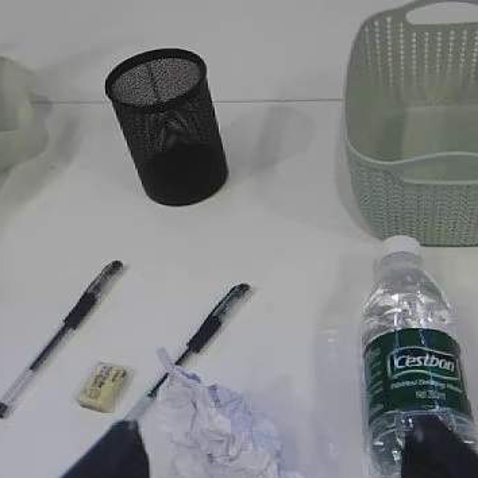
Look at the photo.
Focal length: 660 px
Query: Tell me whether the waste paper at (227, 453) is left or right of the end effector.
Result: left
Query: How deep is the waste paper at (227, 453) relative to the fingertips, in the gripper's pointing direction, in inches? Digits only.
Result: 7.9
